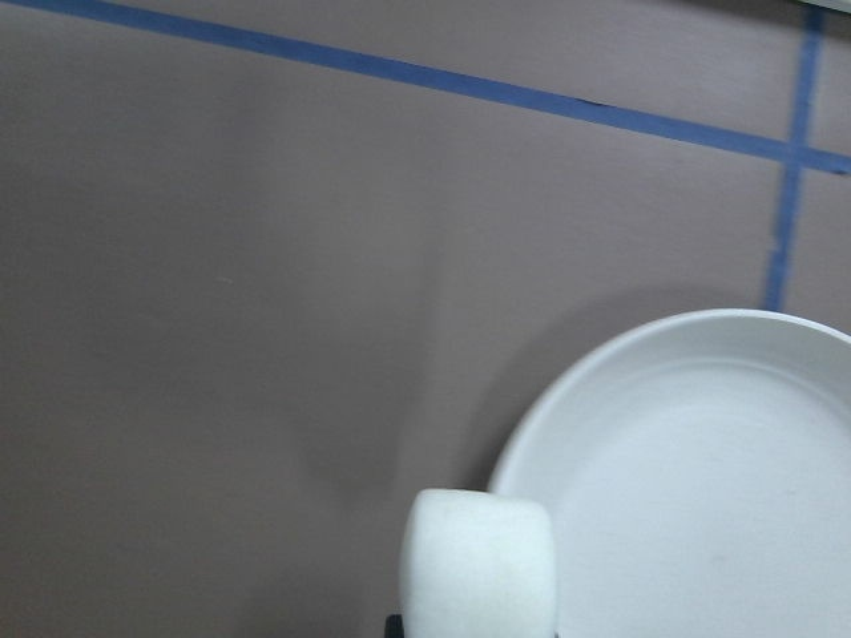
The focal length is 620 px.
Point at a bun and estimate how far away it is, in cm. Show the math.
Position in the image: (480, 566)
Edges: (400, 563), (555, 563)
Size in pixels = 555 - 400 = 155 px
Real size ≈ 3.5 cm
Depth = focal length * real size / size in pixels = 620 * 3.5 / 155 = 14.0 cm
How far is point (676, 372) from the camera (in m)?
0.258
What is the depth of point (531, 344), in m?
0.269
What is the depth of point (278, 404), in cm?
26.4
